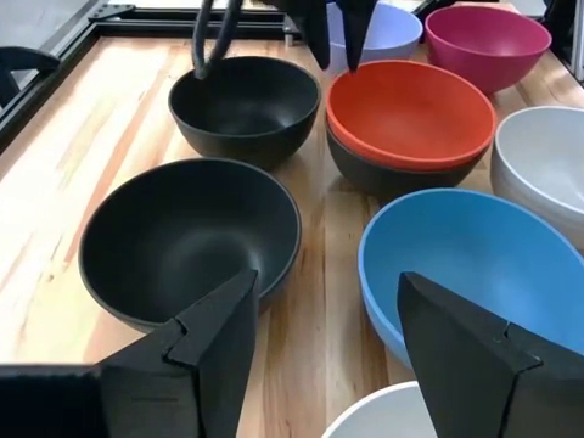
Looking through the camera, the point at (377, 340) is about 30 cm away.
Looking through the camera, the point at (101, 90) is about 54 cm away.
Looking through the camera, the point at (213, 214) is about 34 cm away.
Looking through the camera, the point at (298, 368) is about 28 cm away.
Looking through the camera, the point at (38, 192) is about 41 cm away.
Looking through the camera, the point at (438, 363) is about 8 cm away.
